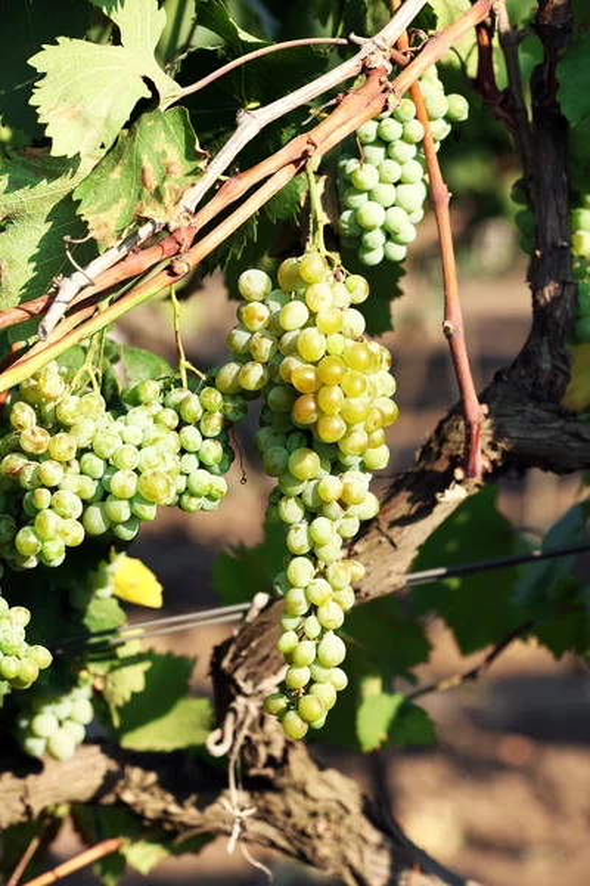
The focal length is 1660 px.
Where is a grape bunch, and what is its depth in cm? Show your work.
Position in the image: (313, 455)
Edges: (309, 256), (317, 725)
Apparent size = sqrt((317 - 309)^2 + (725 - 256)^2) = 469 px
Actual size: about 23.1 cm
Distance = focal length * actual size / apparent size = 1660 * 23.1 / 469 = 81.8 cm
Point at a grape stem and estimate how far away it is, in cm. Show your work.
Position in the image: (180, 341)
Edges: (170, 285), (188, 386)
Apparent size = sqrt((188 - 170)^2 + (386 - 285)^2) = 103 px
Actual size: about 5.2 cm
Distance = focal length * actual size / apparent size = 1660 * 5.2 / 103 = 83.8 cm
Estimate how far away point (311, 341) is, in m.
0.783
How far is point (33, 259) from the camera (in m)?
0.876
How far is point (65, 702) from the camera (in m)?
1.178
